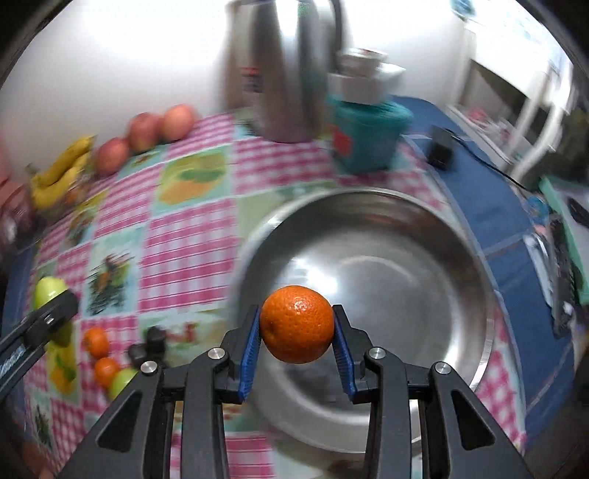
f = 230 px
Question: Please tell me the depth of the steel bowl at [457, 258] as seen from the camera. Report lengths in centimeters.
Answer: 17.4 centimeters

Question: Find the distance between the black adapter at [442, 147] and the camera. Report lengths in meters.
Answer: 0.229 meters

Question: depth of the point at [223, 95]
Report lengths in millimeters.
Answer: 336 millimeters

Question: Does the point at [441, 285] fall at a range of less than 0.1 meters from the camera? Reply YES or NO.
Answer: NO

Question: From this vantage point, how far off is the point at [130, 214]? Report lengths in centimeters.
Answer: 25.2 centimeters

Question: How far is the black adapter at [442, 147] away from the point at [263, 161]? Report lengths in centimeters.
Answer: 24.2 centimeters

